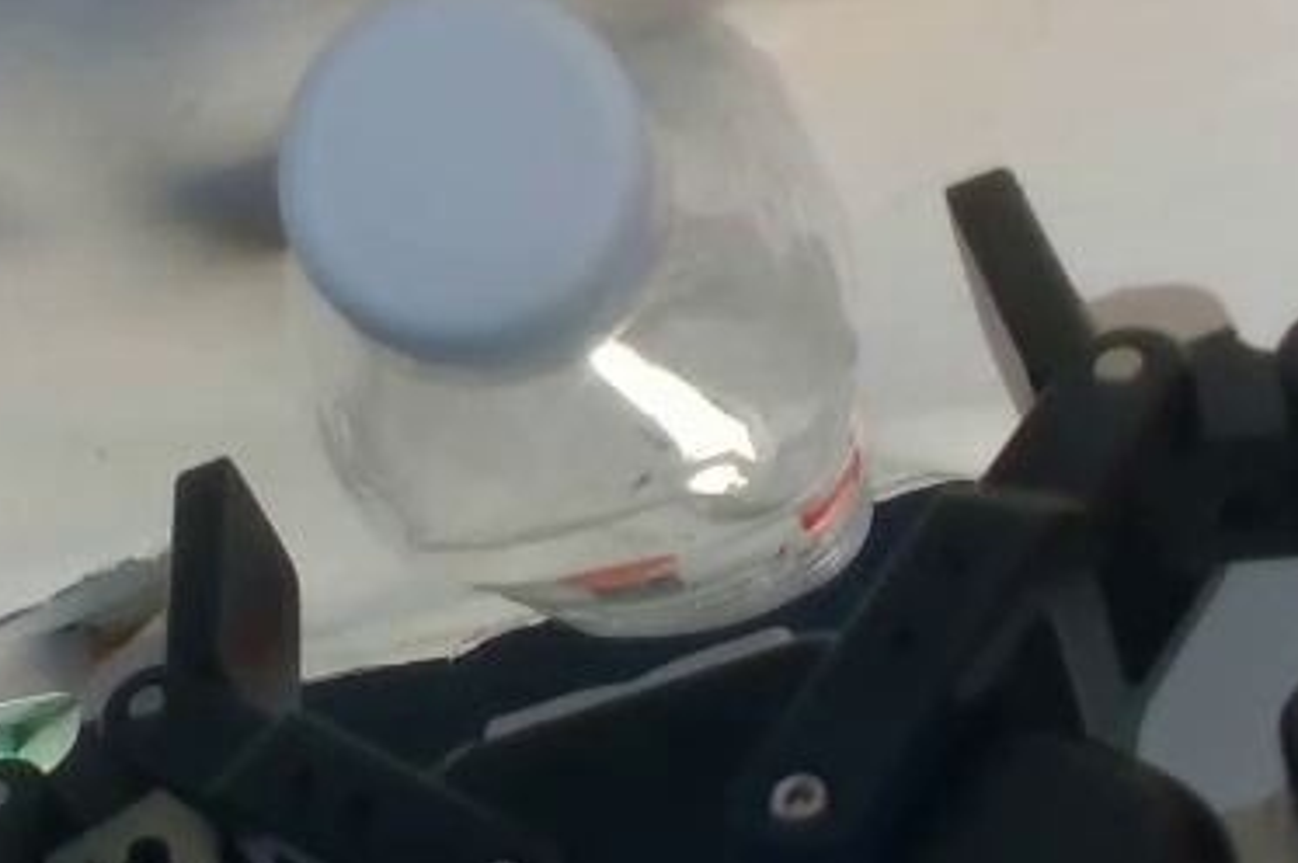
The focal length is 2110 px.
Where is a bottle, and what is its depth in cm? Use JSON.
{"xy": [568, 297], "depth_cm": 17.9}
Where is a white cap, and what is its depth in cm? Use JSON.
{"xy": [468, 182], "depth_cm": 17.6}
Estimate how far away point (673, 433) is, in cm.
21.4
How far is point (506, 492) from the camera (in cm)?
22.4
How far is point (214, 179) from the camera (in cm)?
26.5
